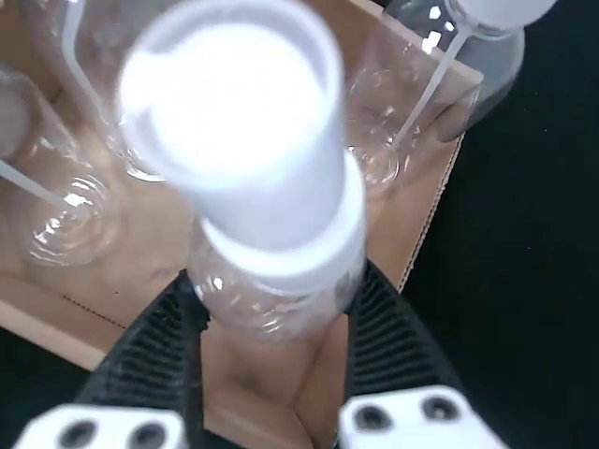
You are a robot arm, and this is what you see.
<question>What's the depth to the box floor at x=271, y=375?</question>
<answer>165 mm</answer>
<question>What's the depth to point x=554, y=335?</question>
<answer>185 mm</answer>
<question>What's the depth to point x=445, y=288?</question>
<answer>183 mm</answer>
